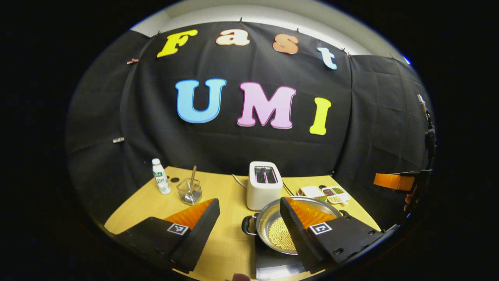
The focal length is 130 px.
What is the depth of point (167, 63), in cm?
54.6
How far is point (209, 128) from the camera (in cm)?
76.0
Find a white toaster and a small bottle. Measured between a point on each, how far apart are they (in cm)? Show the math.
White toaster: at (264, 184), depth ≈ 42.3 cm
Small bottle: at (160, 182), depth ≈ 43.4 cm
Difference across the image ≈ 46.0 cm
Depth difference = 43.4 - 42.3 = 1.1 cm
Distance = sqrt(difference across the image^2 + depth difference^2) = sqrt(46.0^2 + 1.1^2) = 46.0 cm
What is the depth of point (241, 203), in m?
0.505
